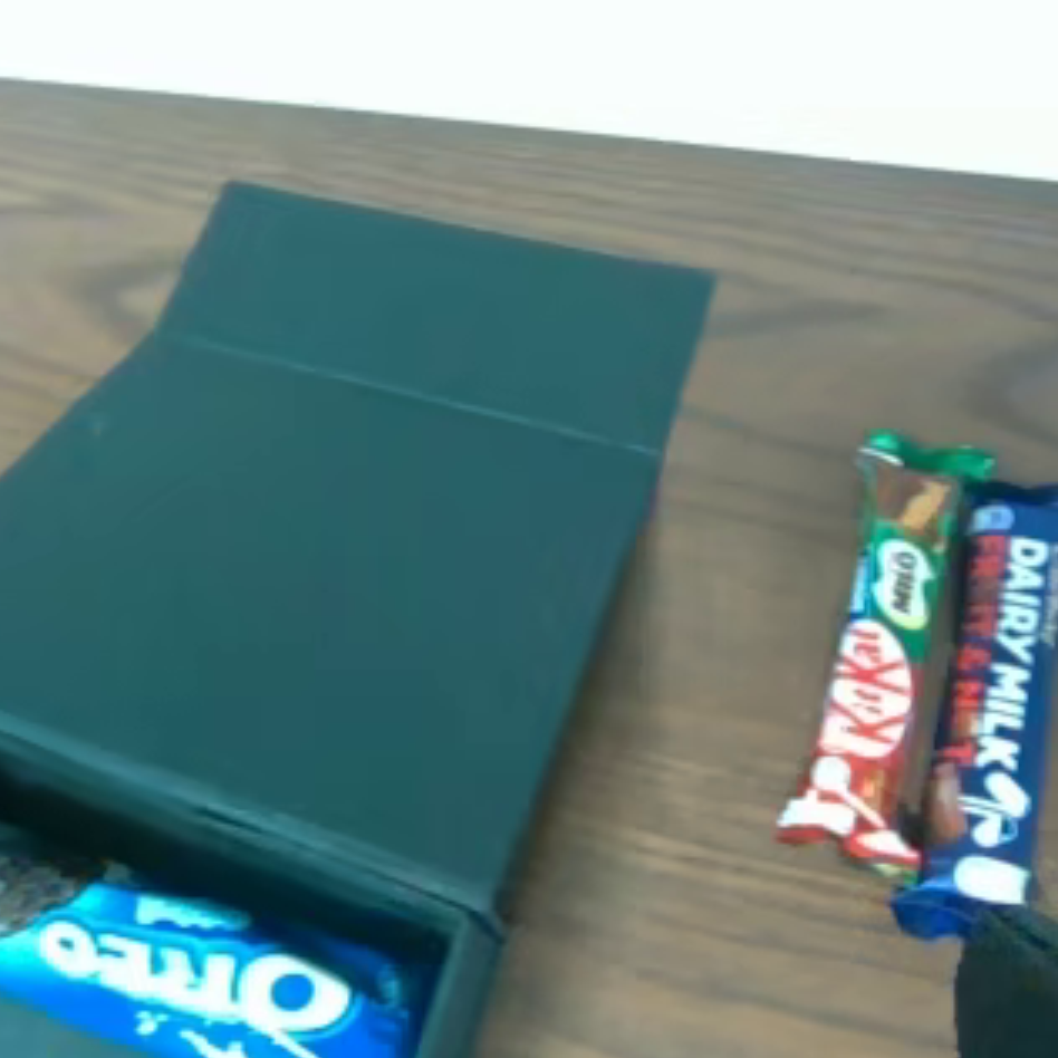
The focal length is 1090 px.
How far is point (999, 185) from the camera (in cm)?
39.1
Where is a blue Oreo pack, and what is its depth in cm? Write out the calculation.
Location: (142, 965)
Edges: (114, 1039), (176, 898)
Size in the image = sqrt((176 - 114)^2 + (1039 - 898)^2) = 154 px
Physical size: about 4.2 cm
Distance = focal length * physical size / size in the image = 1090 * 4.2 / 154 = 29.7 cm
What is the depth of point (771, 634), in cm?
34.7
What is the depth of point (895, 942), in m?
0.310
